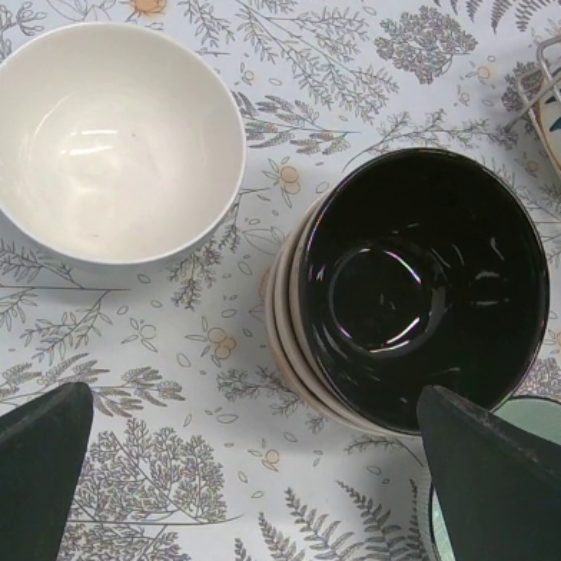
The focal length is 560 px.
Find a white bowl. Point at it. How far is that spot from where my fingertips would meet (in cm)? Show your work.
Where the fingertips would meet: at (254, 399), depth ~ 14.9 cm
White bowl: at (109, 133), depth ~ 29.0 cm
Forward = object depth - fingertip depth = 29.0 - 14.9 = 14.1 cm
Right of the fingertips ~ -7.6 cm
Down from the fingertips ~ -12.1 cm
Total distance = sqrt(forward**2 + right**2 + down**2) = sqrt(14.1**2 + (-7.6)**2 + (-12.1)**2) = 20.1 cm
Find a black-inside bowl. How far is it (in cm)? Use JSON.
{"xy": [424, 282], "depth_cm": 26.4}
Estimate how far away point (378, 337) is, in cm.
26.5
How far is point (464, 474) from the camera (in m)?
0.118
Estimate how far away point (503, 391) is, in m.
0.230
